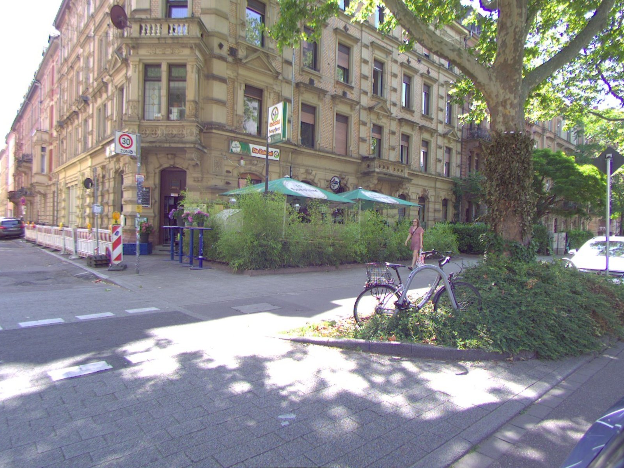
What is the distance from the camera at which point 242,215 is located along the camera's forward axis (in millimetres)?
11386

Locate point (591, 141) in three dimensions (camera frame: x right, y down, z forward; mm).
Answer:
(30958, -9881, 44061)

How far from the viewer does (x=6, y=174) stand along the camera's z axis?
228 feet

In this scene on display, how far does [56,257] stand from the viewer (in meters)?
14.6

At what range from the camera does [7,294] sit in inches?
279

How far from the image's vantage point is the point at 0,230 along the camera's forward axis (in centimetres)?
2687

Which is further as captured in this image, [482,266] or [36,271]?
[36,271]

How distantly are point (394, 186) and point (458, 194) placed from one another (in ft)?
26.1

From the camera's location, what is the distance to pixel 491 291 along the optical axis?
5753 millimetres

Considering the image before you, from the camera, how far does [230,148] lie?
16140mm

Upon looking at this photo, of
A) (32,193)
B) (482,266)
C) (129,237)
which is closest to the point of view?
(482,266)

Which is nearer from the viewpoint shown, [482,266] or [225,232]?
[482,266]

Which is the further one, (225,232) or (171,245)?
(171,245)

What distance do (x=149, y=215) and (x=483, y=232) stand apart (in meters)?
13.0

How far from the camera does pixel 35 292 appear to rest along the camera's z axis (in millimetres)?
7442

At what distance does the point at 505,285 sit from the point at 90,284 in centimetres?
858

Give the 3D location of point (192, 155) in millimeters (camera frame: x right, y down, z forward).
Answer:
(-4668, -2941, 14838)

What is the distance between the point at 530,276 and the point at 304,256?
6836mm

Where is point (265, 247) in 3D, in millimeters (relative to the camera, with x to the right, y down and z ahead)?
(-1343, 375, 10980)

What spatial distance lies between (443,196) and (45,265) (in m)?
24.6

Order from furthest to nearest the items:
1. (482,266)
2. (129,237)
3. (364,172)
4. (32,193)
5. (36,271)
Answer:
(32,193) > (364,172) > (129,237) > (36,271) > (482,266)

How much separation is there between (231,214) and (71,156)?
65.0 ft

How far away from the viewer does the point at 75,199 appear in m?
25.8
